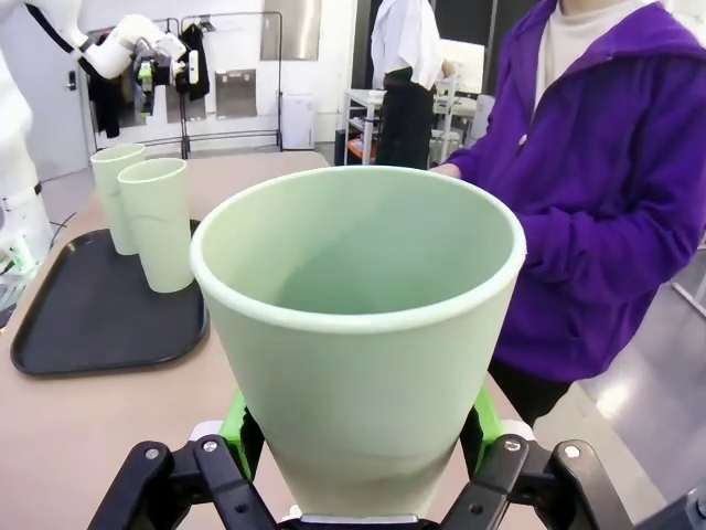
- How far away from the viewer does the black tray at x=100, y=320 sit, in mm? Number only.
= 420
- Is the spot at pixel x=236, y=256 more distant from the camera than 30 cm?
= No.
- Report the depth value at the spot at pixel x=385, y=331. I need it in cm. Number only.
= 6.3
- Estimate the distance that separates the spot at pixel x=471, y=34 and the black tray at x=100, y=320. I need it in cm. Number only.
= 468.3
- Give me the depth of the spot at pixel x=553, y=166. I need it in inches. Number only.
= 19.5
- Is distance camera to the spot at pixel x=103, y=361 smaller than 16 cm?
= No.
